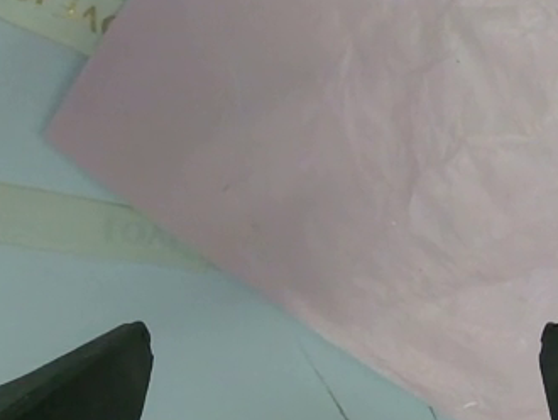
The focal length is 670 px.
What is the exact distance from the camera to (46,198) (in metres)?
0.284

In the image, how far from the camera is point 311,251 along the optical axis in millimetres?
284

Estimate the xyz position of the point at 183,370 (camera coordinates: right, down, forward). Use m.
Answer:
(-0.044, 0.075, 0.311)

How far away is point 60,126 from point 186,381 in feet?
0.417

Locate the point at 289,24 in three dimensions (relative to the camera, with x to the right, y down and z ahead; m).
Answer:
(0.005, -0.069, 0.254)

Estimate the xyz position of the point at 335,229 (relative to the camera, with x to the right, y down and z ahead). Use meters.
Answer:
(0.024, 0.008, 0.280)

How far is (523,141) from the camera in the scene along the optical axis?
0.263m

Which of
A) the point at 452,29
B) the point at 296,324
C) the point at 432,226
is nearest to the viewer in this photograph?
the point at 452,29

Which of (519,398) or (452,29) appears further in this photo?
(519,398)

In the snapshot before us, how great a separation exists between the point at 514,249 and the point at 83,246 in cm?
18.5

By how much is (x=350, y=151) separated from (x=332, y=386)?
0.116 meters

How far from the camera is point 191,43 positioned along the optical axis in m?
0.258

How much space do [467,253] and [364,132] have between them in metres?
0.070

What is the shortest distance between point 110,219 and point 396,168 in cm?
12.1

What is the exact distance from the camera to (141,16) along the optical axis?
256mm

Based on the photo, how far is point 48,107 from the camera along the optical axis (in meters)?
0.271

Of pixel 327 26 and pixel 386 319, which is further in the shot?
pixel 386 319

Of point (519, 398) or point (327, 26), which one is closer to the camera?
point (327, 26)

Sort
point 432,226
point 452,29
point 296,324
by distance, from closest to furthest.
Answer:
point 452,29, point 432,226, point 296,324

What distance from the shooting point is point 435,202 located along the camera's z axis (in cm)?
27.4

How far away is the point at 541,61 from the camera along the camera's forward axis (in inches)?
9.97

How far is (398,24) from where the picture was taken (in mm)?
252

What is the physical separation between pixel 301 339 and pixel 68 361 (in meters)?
0.193
